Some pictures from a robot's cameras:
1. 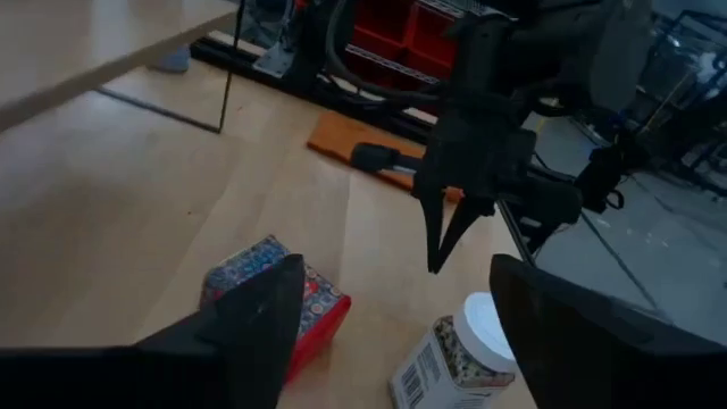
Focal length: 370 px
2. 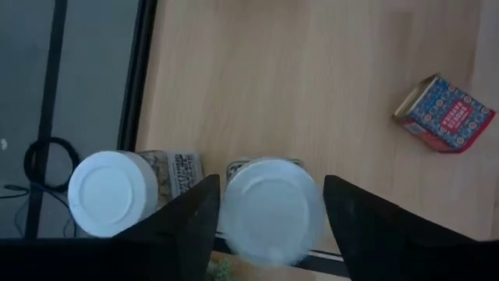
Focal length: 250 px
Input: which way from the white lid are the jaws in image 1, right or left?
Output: Left.
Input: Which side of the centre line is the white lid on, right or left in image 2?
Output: Left.
